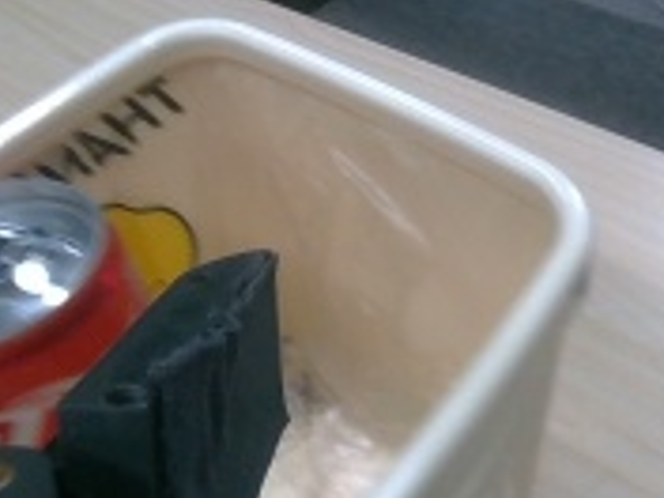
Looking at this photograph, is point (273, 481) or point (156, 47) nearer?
point (156, 47)

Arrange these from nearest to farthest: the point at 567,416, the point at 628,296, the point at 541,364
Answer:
1. the point at 541,364
2. the point at 567,416
3. the point at 628,296

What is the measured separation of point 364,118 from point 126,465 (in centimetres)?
18.6

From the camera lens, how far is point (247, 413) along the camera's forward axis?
88mm

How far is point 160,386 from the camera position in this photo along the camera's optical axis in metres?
0.07

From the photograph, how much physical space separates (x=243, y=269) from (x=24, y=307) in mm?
112

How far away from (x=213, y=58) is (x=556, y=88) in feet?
4.25

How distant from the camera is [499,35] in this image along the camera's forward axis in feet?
5.20

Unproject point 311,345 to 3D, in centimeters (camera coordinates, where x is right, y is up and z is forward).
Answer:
(-0.7, -3.9, 34.1)

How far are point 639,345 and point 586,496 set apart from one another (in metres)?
0.07

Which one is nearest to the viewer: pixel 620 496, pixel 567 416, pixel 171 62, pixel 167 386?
pixel 167 386

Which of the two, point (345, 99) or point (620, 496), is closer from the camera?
point (345, 99)

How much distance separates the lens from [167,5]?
0.56m

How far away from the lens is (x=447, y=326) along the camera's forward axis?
276 millimetres

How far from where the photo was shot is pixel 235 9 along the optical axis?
549 millimetres

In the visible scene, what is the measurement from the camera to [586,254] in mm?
191

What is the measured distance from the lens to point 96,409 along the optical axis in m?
0.07

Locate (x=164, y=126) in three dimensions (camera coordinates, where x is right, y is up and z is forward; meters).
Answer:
(-0.053, 0.040, 0.280)

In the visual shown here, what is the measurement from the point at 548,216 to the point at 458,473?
2.79 inches

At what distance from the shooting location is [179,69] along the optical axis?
0.27 meters

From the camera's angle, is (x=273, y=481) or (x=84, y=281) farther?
(x=273, y=481)

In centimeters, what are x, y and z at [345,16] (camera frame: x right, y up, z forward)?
(3.3, 47.0, 167.1)

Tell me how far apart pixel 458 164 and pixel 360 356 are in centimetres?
12.0
